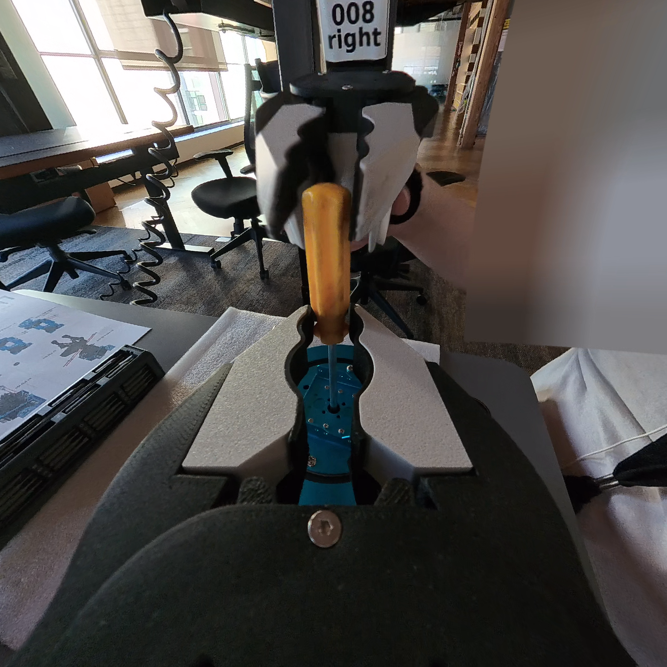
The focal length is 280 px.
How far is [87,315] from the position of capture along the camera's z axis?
389 millimetres

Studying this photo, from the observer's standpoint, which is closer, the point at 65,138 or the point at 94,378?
the point at 94,378

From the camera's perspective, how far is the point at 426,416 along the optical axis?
0.248 feet

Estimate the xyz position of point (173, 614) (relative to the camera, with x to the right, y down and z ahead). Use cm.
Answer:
(-2.3, 4.1, 4.1)

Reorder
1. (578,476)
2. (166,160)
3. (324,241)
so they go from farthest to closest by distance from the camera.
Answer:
1. (166,160)
2. (578,476)
3. (324,241)

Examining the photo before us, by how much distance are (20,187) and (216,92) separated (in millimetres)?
5501

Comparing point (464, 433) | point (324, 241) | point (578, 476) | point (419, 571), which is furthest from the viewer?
point (578, 476)

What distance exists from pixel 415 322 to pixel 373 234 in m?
1.357

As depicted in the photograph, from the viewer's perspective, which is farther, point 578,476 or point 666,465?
point 578,476

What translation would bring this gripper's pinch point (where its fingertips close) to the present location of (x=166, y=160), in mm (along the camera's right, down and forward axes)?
(-919, -939, 1391)

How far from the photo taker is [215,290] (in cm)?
170.4

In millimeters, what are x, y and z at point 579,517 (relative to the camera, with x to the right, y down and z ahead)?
(197, 147, 224)

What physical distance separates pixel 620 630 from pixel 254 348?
0.324m

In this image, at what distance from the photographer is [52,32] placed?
2724 millimetres

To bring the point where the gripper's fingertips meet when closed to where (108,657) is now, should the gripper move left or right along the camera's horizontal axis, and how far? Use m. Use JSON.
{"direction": "left", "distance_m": 0.030}

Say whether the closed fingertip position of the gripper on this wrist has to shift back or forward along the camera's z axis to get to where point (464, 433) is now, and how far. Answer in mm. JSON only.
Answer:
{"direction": "back", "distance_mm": 82}

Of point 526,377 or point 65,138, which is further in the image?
point 65,138

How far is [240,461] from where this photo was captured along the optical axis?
0.214 ft

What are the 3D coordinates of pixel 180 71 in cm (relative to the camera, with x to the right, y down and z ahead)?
(-217.6, -373.2, 398.0)

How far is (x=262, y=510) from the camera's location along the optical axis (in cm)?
5.3

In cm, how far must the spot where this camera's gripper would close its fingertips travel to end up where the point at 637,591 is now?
28.7

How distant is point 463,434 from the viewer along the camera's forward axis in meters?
0.071

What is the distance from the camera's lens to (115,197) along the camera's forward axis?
3130 millimetres

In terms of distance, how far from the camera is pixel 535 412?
0.260 m

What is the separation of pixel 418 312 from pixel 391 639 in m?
1.539

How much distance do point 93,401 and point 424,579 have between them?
0.300m

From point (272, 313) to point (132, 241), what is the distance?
1.598 m
